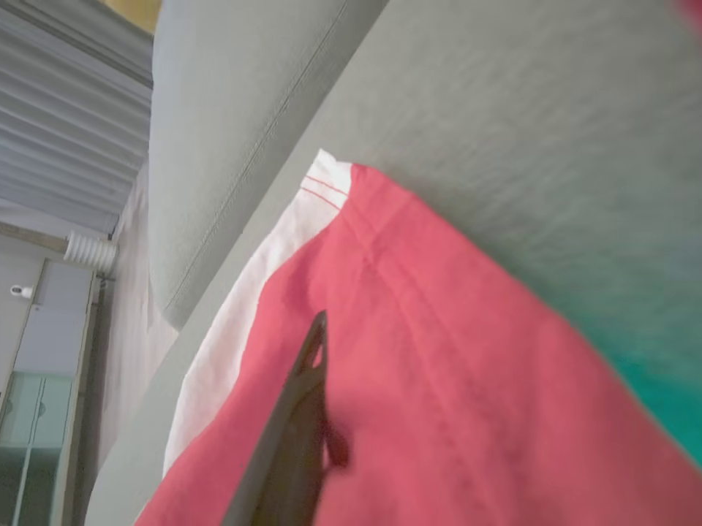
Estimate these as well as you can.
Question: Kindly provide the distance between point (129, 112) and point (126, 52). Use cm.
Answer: 45.1

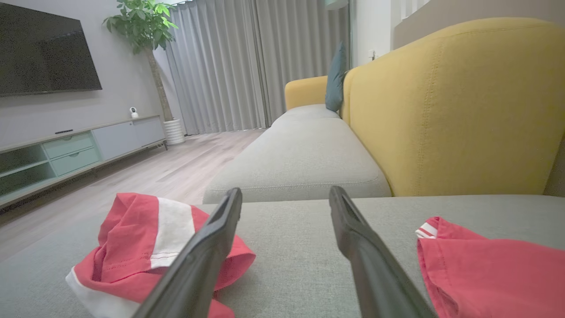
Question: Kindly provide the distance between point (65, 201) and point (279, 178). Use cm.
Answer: 202.0

